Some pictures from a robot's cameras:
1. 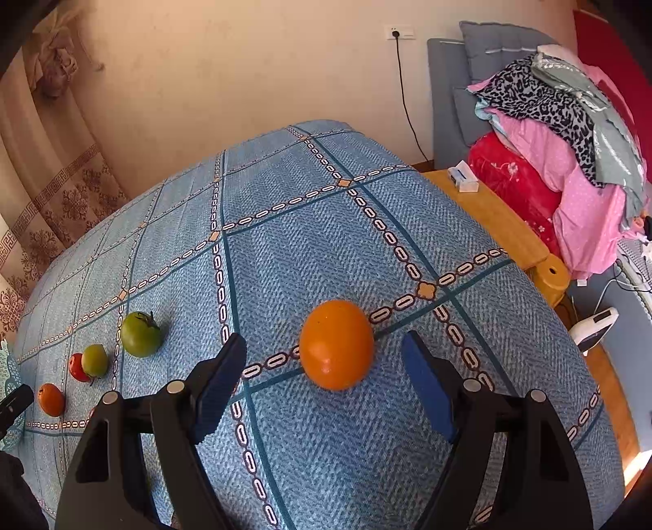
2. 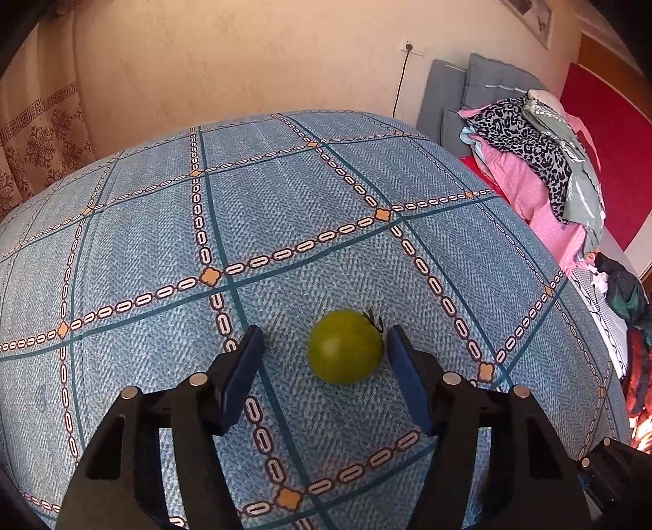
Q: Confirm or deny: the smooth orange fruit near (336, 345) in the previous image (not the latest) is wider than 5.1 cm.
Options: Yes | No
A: No
